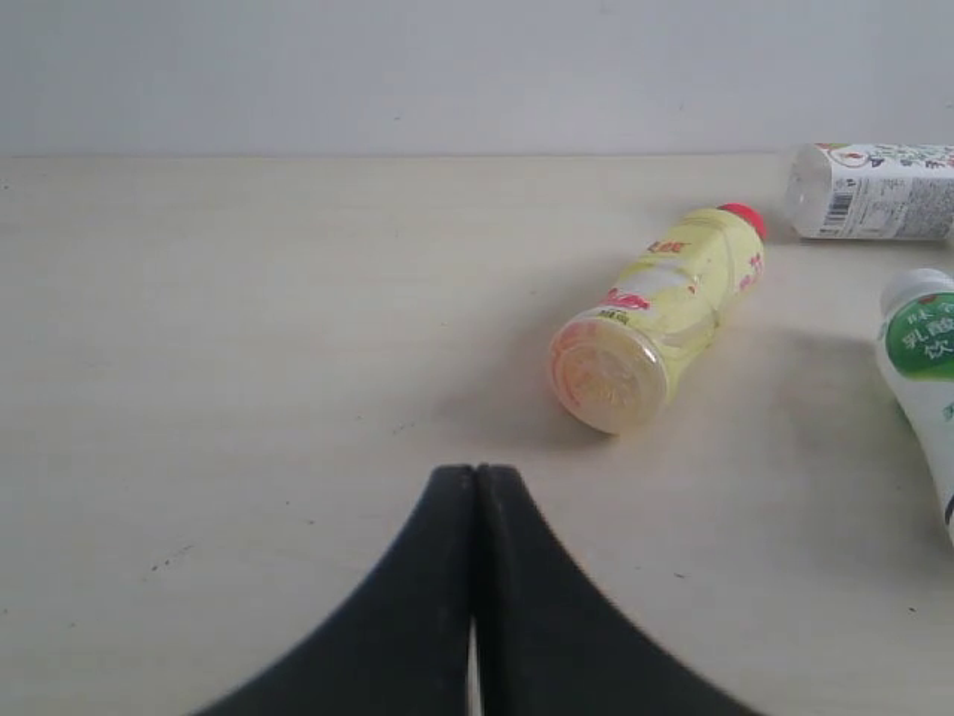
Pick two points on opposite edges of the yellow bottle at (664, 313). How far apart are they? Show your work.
Physical size ~ 5.5 cm
Edge pixels: (623, 272), (701, 350)
Size in pixels = sqrt((701 - 623)**2 + (350 - 272)**2) = 110 px
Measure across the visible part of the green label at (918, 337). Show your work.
Physical size ~ 4.0 cm
Edge pixels: (918, 299), (918, 378)
Size in pixels = 378 - 299 = 79 px
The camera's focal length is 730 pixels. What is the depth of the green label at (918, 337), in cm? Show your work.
Depth = focal length * physical size / size in pixels = 730 * 4.0 / 79 = 37.0 cm
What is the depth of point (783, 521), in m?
0.330
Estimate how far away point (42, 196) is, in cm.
58.1
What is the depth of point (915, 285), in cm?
37.6
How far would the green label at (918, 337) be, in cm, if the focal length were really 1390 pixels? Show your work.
Depth = focal length * physical size / size in pixels = 1390 * 4.0 / 79 = 70.4 cm
